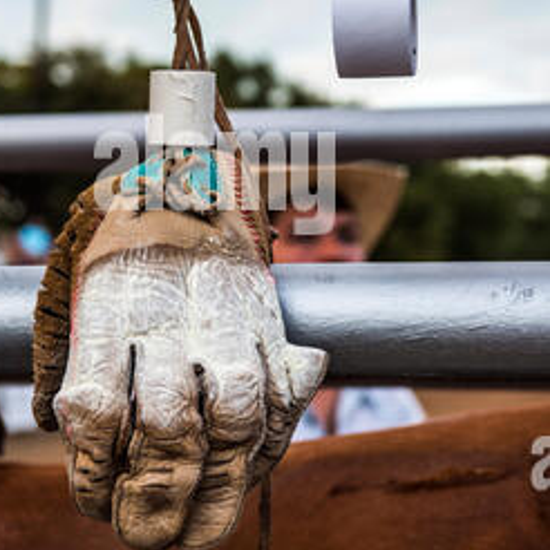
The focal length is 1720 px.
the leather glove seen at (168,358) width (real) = 13.0 cm.
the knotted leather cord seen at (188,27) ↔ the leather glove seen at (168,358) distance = 19.3 cm.
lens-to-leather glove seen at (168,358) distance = 78.7 cm.
